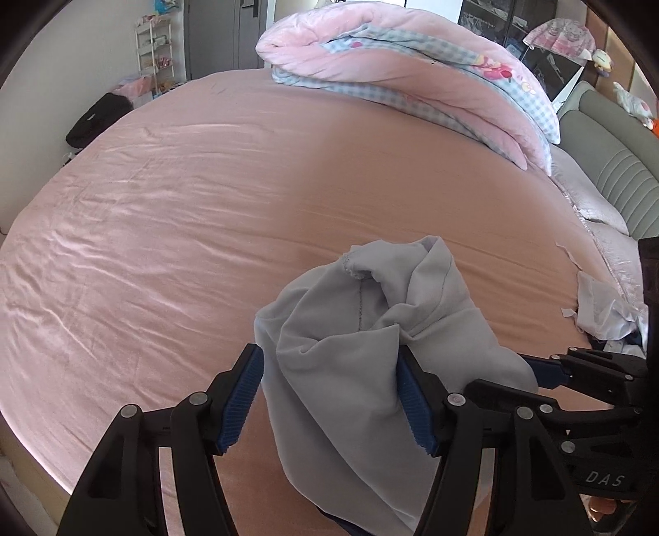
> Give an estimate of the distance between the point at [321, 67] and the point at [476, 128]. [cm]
45.3 cm.
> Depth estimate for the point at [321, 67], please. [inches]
19.4 in.
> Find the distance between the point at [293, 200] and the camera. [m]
0.292 m.
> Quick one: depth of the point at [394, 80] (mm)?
485 mm.
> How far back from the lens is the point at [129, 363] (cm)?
15.7 cm.
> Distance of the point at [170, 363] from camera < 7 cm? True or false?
False.
